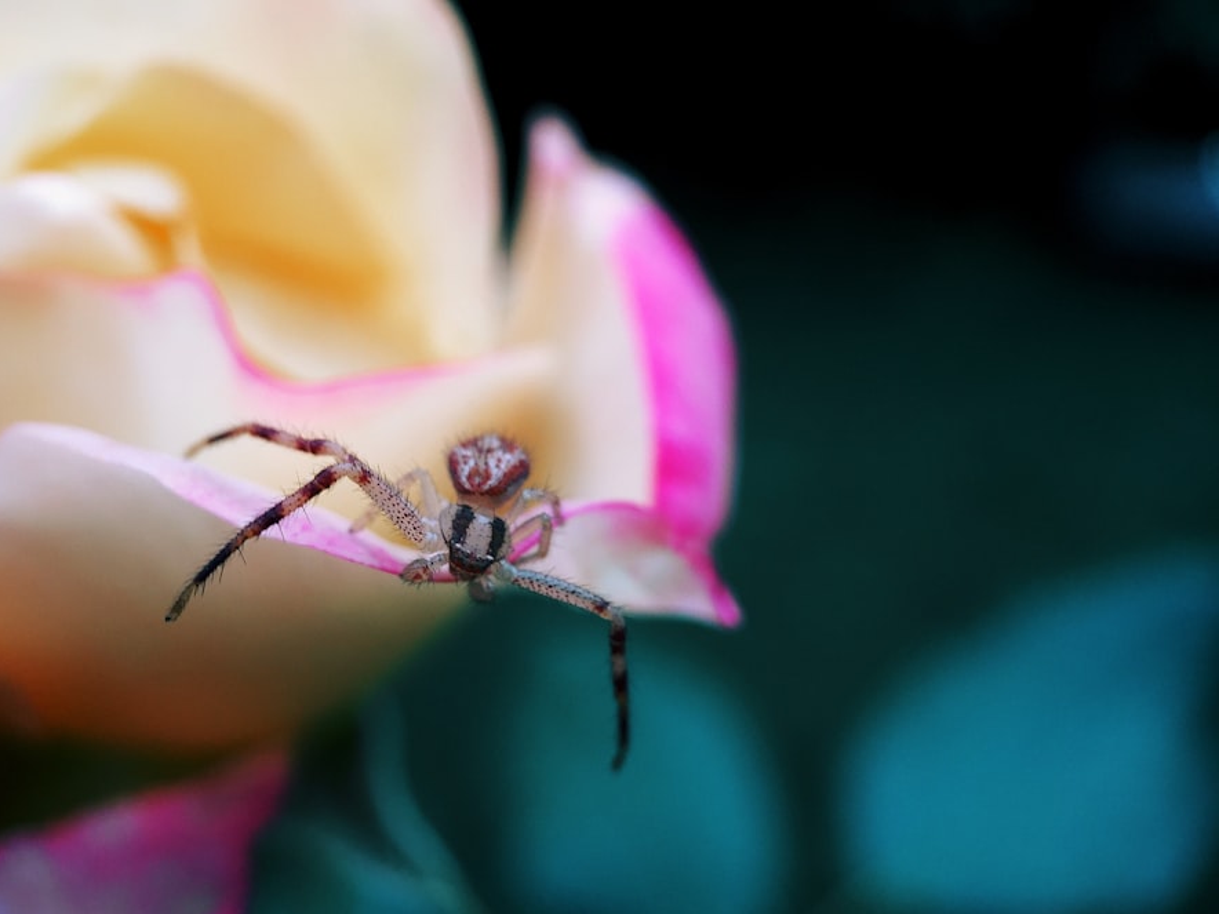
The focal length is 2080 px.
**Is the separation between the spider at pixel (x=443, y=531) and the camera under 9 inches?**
Yes

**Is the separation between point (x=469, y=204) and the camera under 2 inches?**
No

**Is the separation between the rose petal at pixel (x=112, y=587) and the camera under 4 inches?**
Yes

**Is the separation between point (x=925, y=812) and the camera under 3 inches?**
No

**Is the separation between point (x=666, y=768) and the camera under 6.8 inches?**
Yes

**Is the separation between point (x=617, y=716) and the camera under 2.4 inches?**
No

